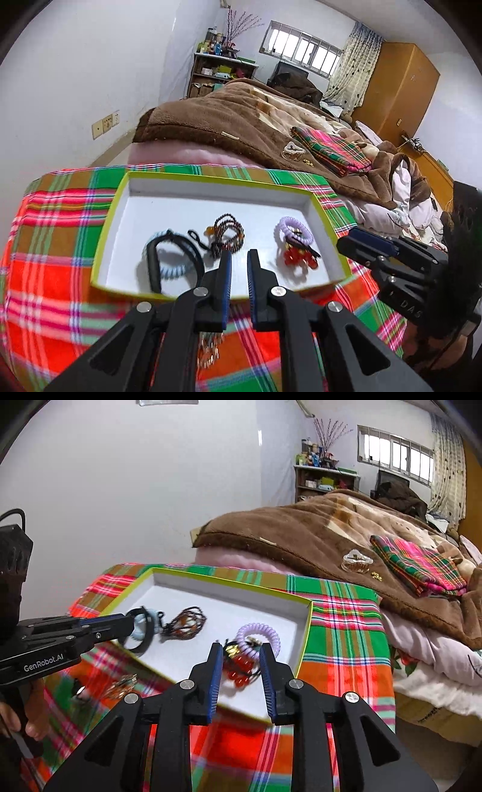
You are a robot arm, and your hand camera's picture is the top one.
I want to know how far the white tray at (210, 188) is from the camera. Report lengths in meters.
The camera is 0.247 meters from the white tray at (210, 188).

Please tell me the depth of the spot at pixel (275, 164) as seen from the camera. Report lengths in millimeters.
It's 407 millimeters away.

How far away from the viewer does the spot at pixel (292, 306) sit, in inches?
I'd estimate 2.7 inches.

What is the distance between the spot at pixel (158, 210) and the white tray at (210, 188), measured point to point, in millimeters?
Somewhere around 76 millimeters.

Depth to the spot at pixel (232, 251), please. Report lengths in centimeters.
Depth: 20.4 centimeters.

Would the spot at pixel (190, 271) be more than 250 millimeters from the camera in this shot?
Nope.

